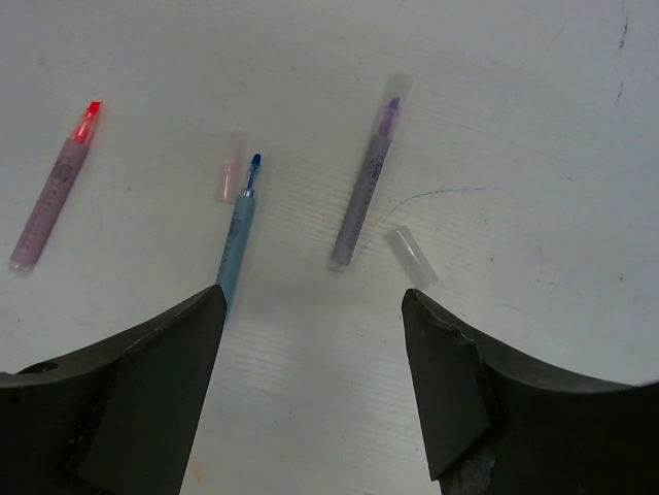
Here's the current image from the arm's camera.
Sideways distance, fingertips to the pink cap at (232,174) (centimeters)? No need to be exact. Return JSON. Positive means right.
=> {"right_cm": -5}
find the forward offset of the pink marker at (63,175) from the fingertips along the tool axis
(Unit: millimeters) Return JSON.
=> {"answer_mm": 93}
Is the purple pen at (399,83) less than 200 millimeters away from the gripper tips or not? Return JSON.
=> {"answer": true}
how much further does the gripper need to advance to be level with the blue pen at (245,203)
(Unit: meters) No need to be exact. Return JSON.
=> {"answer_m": 0.08}
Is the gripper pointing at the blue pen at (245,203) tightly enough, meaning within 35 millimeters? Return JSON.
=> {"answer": false}
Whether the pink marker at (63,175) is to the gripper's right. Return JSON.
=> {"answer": false}
